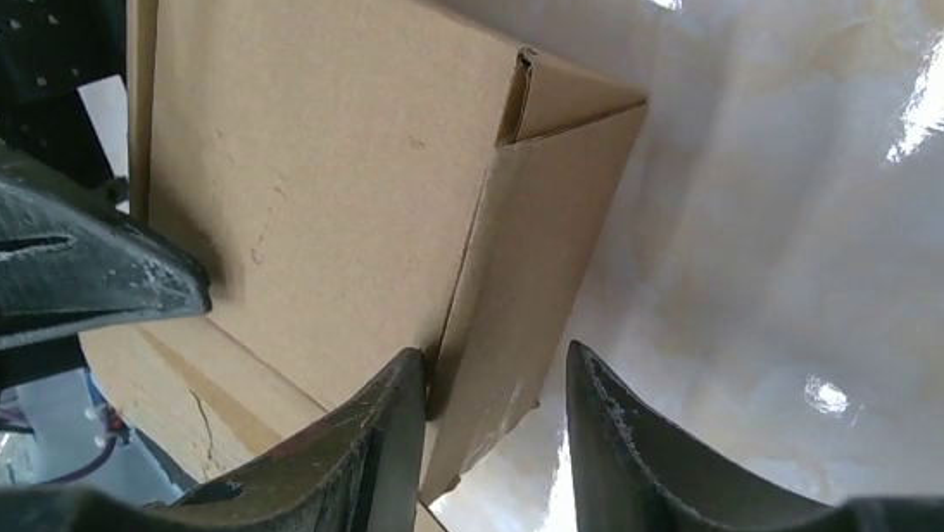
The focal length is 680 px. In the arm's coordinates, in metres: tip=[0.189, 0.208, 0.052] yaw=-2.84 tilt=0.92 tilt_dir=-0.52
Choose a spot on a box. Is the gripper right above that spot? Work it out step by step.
Box: pixel (387, 177)
Spot straight below the gripper: (498, 360)
Gap right in the image ≈ -0.015 m
Gap up in the image ≈ 0.040 m
Image right, in the arm's axes = (cos(yaw), sin(yaw)) = (cos(-2.84), sin(-2.84)) = (-0.955, -0.297)
Image up, in the arm's axes = (-sin(yaw), cos(yaw)) = (0.297, -0.955)
Move = gap right · image right + gap up · image up = -0.015 · (-0.955, -0.297) + 0.040 · (0.297, -0.955) = (0.026, -0.034) m
New position = tip + move = (0.189, 0.208) + (0.026, -0.034) = (0.215, 0.174) m
Distance to move = √(0.026² + (-0.034)²) = 0.043 m
Lined up (within 0.02 m)? 0.043 ≥ 0.02, so no
